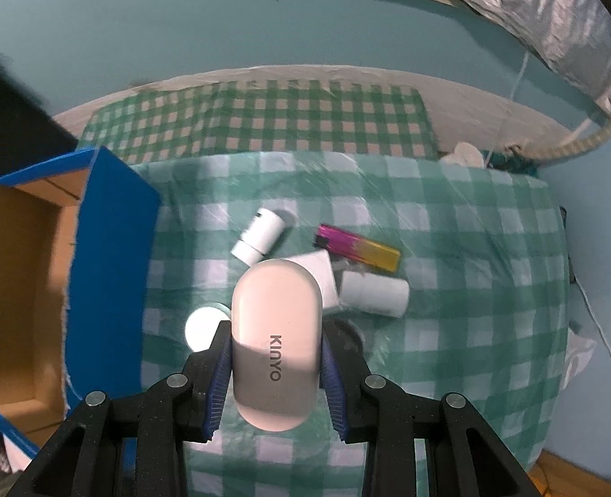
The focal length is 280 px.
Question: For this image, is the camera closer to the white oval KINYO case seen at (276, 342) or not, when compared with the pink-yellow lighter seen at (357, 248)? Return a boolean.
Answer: True

